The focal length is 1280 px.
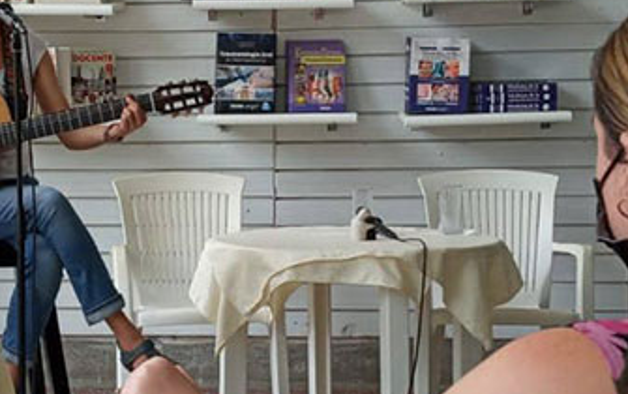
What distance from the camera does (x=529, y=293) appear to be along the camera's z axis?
4.96 meters

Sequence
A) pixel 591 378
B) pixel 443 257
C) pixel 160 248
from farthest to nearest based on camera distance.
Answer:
pixel 160 248
pixel 443 257
pixel 591 378

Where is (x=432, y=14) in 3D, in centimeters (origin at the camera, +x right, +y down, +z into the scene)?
(50, -78, 556)

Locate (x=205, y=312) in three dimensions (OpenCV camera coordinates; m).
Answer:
(-0.37, 0.39, 4.28)

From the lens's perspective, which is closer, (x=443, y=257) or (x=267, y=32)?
(x=443, y=257)

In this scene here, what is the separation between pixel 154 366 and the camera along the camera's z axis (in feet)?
4.44

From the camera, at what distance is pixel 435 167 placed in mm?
5638

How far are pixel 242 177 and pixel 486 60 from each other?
3.82 ft

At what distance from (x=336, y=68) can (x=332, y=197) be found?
567 mm

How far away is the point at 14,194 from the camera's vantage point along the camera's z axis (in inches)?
147

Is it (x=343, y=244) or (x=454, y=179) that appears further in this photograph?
(x=454, y=179)

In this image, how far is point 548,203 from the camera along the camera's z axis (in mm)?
5160

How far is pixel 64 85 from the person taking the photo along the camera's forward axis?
538cm

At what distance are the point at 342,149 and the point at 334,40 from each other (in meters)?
0.47

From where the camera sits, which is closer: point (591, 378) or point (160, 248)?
point (591, 378)

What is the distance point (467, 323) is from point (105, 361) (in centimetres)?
199

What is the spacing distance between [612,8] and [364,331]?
5.72ft

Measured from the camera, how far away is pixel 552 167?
5651 mm

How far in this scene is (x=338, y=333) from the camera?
5.61 meters

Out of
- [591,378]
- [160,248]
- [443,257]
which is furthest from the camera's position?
[160,248]

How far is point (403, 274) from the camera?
405 centimetres

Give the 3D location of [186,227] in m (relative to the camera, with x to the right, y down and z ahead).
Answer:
(-0.51, 0.12, 5.12)

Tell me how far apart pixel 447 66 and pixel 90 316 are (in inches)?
91.8
